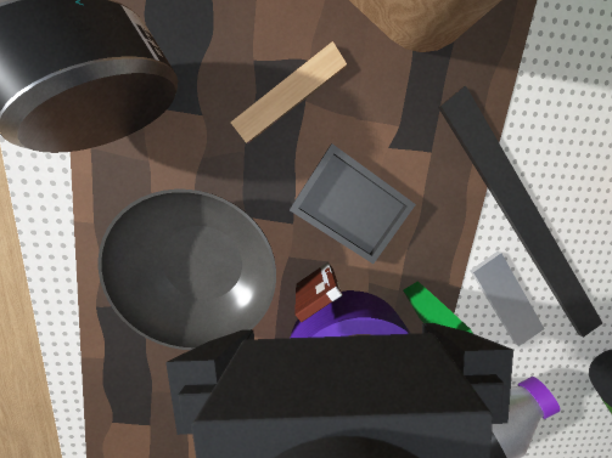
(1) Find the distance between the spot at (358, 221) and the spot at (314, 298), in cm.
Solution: 7 cm
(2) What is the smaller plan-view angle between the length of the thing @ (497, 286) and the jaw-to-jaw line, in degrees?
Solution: 57 degrees
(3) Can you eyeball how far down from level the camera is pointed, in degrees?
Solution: 80 degrees
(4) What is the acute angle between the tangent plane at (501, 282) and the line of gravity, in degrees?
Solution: 90 degrees
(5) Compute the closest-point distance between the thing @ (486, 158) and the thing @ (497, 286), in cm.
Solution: 2 cm
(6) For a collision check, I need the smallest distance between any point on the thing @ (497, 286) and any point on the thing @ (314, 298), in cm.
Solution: 12 cm
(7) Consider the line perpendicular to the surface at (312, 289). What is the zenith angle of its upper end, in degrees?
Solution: 90 degrees
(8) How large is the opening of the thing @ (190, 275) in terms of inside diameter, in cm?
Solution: 11 cm
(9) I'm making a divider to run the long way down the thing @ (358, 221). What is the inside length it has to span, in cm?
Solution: 7 cm
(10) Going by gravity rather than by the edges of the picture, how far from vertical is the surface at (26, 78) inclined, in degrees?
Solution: 89 degrees
